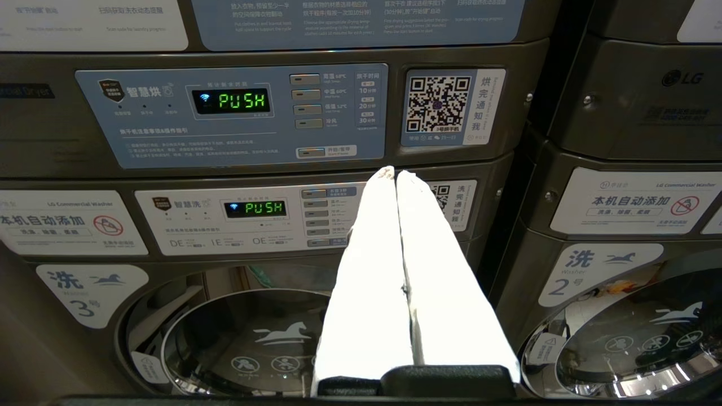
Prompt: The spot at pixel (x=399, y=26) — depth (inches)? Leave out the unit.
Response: 12.9

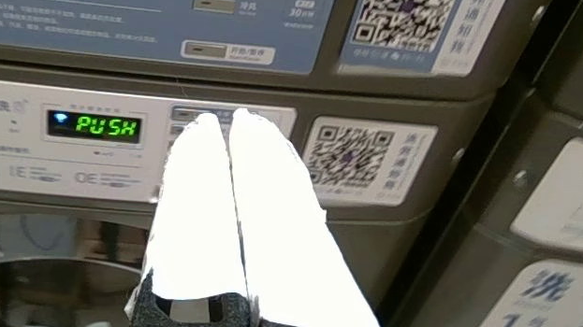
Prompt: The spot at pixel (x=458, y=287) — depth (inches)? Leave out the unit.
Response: 25.5

